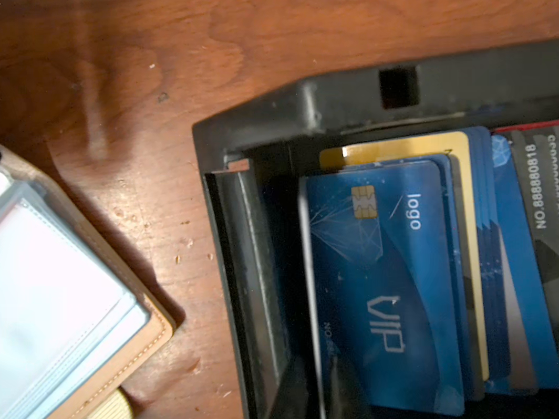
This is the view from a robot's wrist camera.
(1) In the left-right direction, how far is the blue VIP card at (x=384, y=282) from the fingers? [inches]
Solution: right 1.0 inches
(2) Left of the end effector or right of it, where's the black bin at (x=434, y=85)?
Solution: right
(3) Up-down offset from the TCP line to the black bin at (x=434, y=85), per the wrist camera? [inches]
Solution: up 2.9 inches
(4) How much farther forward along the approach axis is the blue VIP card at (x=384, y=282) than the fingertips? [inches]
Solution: 1.3 inches
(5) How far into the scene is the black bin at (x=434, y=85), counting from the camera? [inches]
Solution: 2.4 inches
